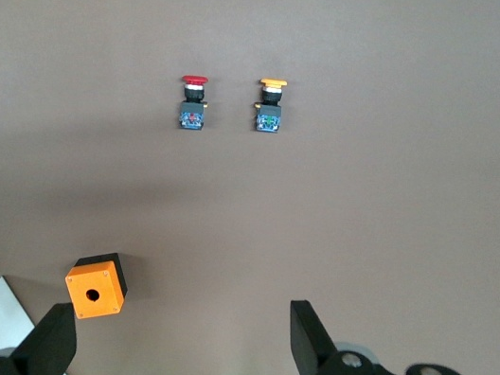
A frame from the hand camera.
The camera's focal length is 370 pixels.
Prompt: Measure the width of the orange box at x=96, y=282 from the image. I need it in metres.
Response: 0.088 metres

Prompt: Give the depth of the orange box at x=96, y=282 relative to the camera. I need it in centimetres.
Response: 57.6 centimetres

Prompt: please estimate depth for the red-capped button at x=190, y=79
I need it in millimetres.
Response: 531 millimetres

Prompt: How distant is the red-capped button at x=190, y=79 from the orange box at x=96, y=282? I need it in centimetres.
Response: 34.7 centimetres

